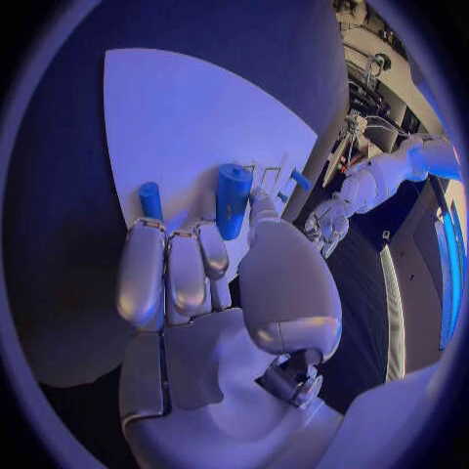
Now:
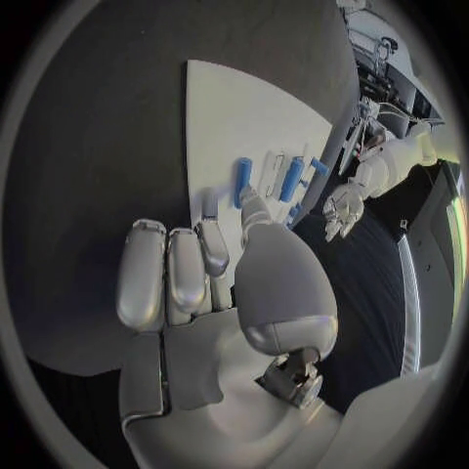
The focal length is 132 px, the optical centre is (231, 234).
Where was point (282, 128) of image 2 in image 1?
[254, 133]
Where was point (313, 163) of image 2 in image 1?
[294, 176]
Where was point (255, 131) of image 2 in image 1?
[213, 135]
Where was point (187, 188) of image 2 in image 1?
[120, 211]
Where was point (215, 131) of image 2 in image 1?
[150, 138]
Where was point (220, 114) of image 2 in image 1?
[156, 115]
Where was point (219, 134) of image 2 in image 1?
[156, 141]
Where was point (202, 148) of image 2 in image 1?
[133, 161]
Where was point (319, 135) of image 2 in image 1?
[303, 145]
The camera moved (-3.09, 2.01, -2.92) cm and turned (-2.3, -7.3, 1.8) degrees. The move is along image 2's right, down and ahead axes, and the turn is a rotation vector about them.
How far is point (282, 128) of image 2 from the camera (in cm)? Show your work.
Same point in image 1: (254, 133)
Lens distortion: too large to triangulate
Depth by eye ≈ 14.9 cm
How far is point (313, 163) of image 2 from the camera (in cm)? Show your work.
Same point in image 1: (294, 176)
Lens distortion: too large to triangulate
Depth by eye ≈ 24.9 cm
